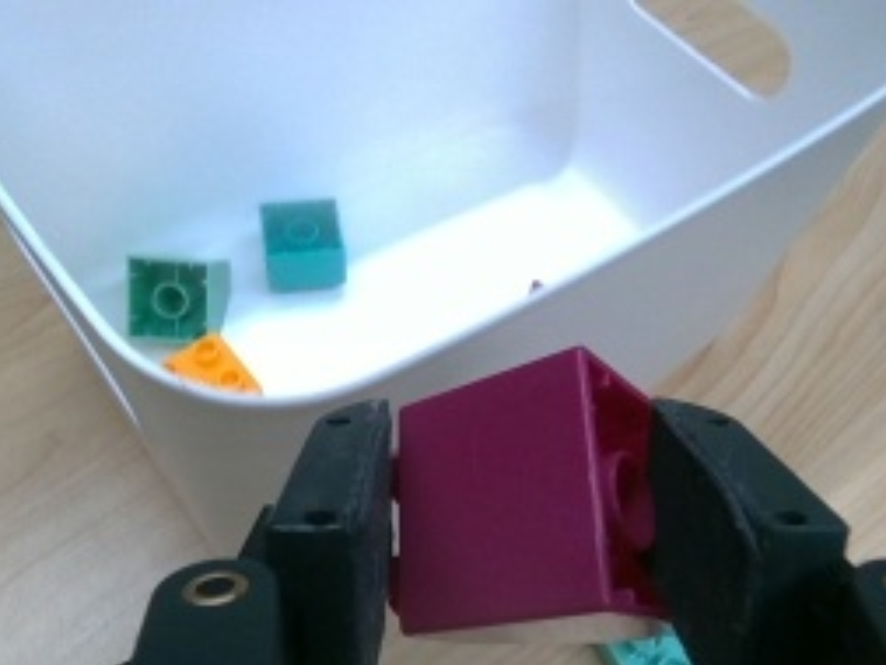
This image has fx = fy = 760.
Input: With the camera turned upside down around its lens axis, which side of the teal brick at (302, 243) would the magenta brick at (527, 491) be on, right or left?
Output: Left
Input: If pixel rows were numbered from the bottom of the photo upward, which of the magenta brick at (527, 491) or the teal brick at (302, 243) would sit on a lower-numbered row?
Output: The magenta brick
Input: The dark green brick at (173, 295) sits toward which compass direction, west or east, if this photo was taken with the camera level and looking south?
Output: East
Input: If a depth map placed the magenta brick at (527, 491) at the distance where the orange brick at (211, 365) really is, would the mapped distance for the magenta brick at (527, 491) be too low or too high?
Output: Too high
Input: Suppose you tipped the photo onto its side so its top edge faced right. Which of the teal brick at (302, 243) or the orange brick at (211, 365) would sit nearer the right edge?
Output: The teal brick
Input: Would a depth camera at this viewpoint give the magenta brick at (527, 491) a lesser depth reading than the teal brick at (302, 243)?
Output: Yes
